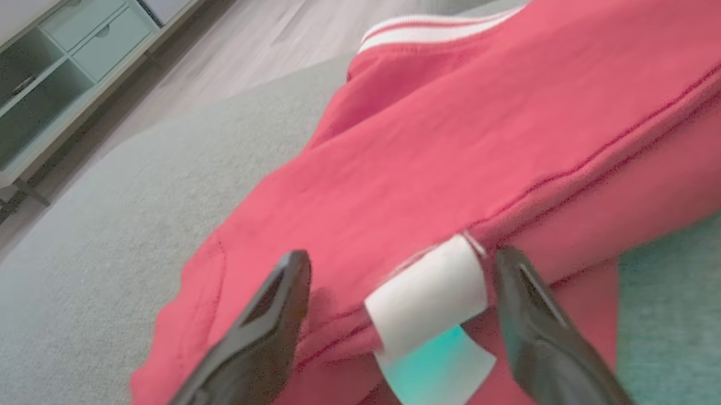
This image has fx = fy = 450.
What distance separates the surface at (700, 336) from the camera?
101mm
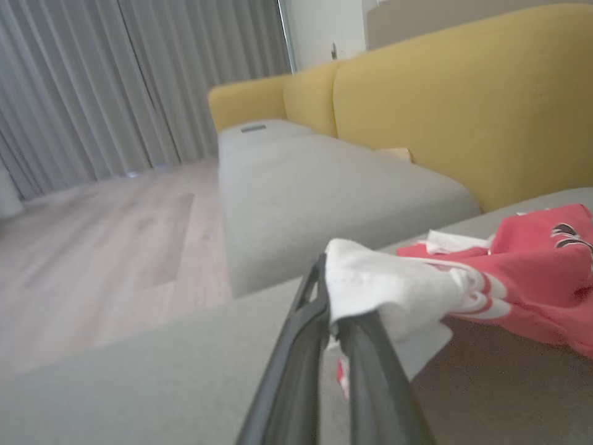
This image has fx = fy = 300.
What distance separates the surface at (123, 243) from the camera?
1656mm
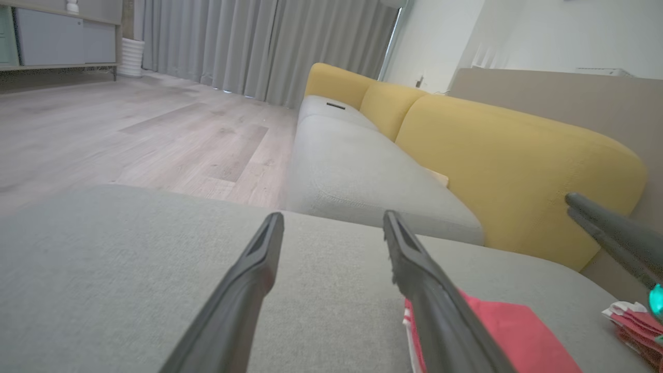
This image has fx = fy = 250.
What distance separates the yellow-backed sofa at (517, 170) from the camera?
743mm
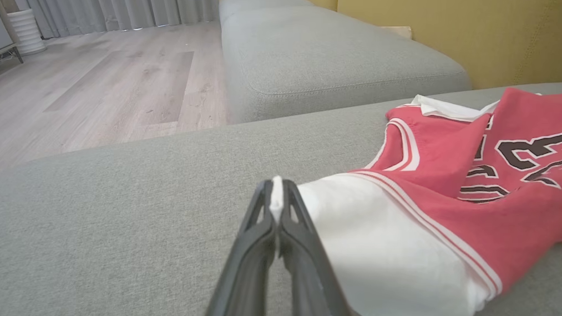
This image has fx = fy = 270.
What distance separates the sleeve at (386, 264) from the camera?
122mm
